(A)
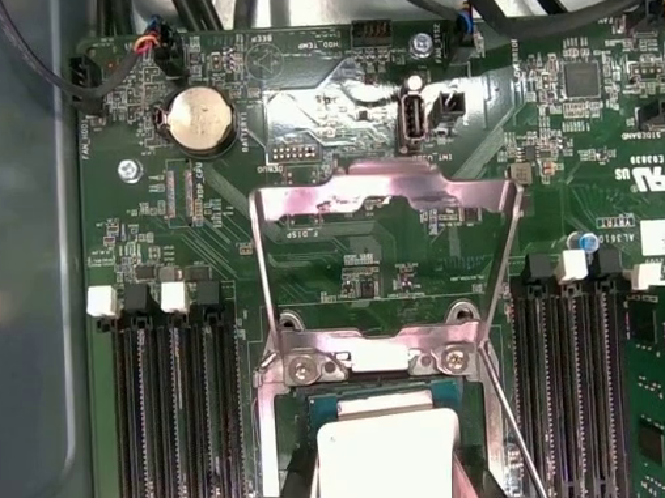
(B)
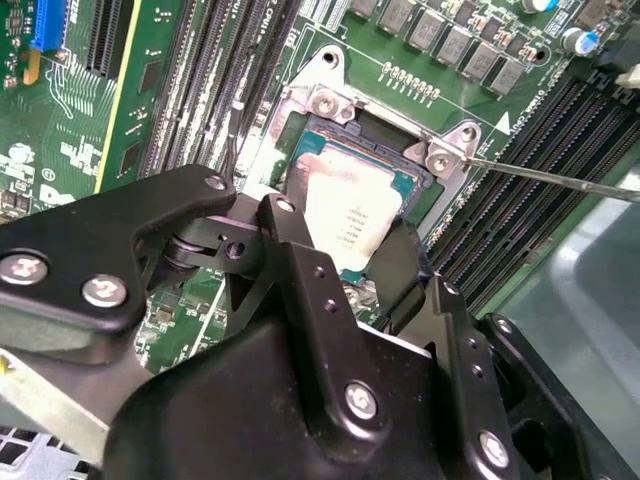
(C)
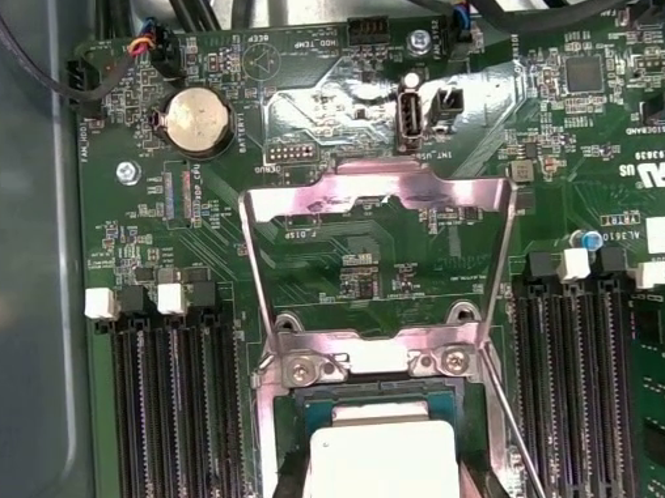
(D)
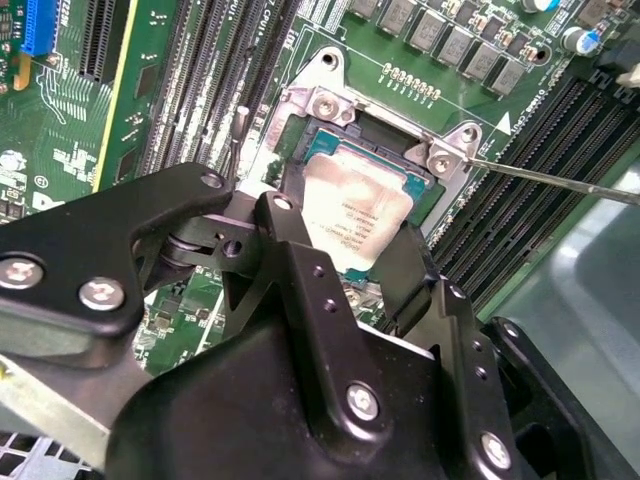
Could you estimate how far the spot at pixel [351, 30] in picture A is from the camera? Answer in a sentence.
The estimated depth of the spot at pixel [351, 30] in picture A from the camera is 16.6 centimeters.
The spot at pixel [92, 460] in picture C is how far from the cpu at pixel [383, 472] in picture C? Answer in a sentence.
The Euclidean distance from the cpu at pixel [383, 472] in picture C to the spot at pixel [92, 460] in picture C measures 9.1 centimeters.
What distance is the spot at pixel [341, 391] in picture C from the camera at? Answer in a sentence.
The distance from the camera to the spot at pixel [341, 391] in picture C is 15.5 centimeters.
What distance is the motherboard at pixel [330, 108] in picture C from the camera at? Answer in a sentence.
From the look of it, the motherboard at pixel [330, 108] in picture C is 16.6 centimeters from the camera.
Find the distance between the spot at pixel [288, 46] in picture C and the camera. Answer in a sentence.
The image puts the spot at pixel [288, 46] in picture C at a depth of 16.8 centimeters.
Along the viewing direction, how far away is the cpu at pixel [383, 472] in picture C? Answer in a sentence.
Seen from the camera, the cpu at pixel [383, 472] in picture C lies at a depth of 14.6 centimeters.
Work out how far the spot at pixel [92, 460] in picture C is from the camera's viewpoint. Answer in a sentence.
In camera coordinates, the spot at pixel [92, 460] in picture C has a depth of 16.3 centimeters.
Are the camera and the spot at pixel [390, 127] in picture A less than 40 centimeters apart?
Yes
